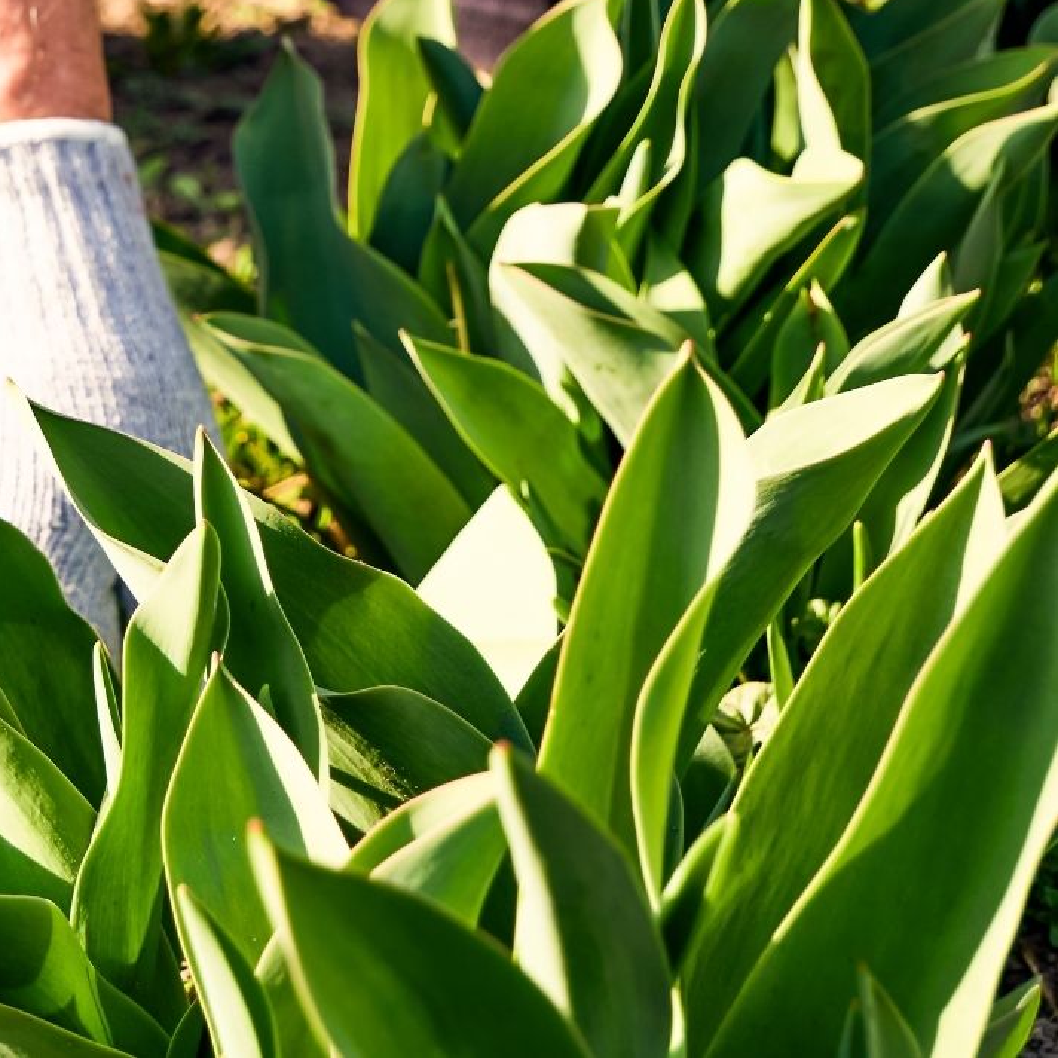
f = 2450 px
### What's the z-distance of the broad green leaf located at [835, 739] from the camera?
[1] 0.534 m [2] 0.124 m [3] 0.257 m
1

